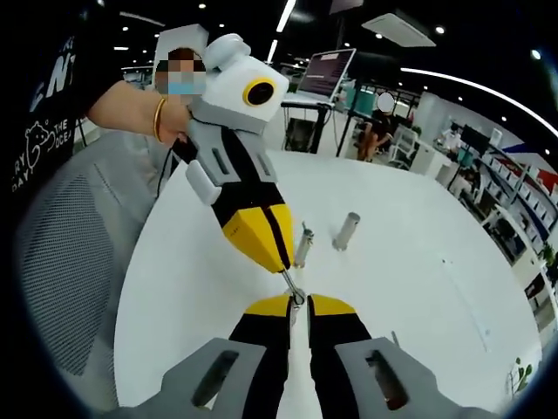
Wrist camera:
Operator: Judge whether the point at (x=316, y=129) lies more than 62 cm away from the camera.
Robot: yes
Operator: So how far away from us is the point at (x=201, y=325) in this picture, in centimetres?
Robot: ~15.7 cm
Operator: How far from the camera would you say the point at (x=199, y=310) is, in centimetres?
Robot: ~17.0 cm
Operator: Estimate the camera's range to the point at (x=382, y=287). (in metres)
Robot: ~0.236 m
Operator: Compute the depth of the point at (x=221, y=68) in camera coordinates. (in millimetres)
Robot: ~102 mm
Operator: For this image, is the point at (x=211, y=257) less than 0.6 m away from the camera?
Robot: yes
